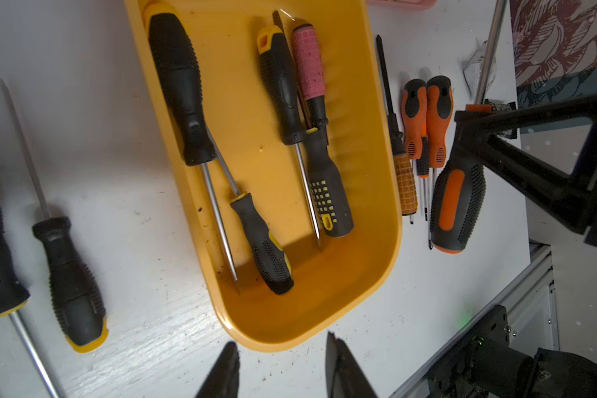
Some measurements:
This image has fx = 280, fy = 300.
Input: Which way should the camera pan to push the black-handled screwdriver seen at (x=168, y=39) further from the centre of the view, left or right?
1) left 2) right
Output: 2
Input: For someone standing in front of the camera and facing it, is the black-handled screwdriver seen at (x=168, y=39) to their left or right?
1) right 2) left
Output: 1
